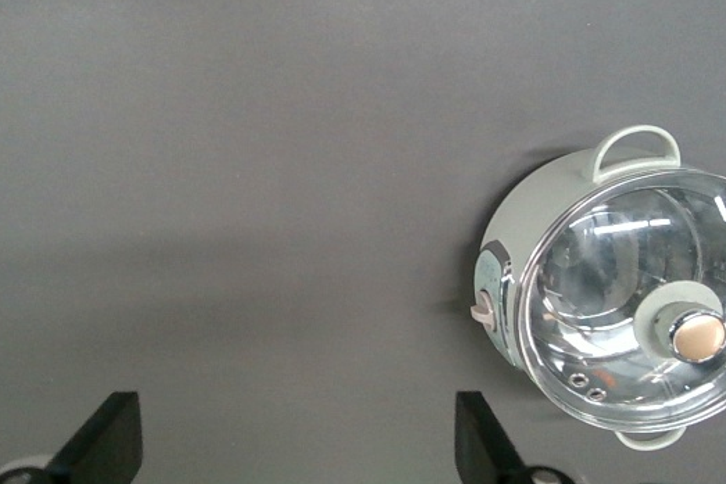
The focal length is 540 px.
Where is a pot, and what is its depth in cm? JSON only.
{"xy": [619, 273], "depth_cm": 53.0}
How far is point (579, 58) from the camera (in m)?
0.53
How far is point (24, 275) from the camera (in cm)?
59.6
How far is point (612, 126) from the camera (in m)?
0.55
